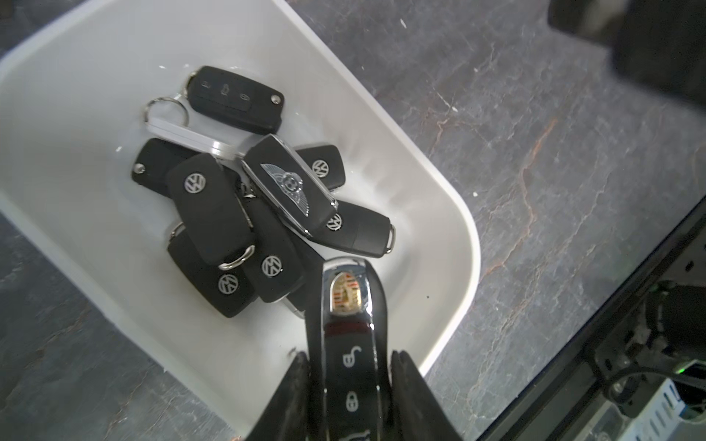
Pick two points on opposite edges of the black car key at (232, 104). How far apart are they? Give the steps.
Physical size ≈ 3.5 cm
Edges: (226, 123), (243, 77)
Size in the image = √((243 − 226)² + (123 − 77)²) = 49 px
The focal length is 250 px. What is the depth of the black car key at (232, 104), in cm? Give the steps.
Depth = focal length × physical size ÷ size in the image = 250 × 3.5 ÷ 49 = 17.9 cm
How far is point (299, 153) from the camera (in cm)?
18.4
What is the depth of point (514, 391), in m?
0.217
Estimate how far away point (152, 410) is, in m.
0.161
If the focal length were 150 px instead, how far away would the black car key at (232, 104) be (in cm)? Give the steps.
Depth = focal length × physical size ÷ size in the image = 150 × 3.5 ÷ 49 = 10.7 cm
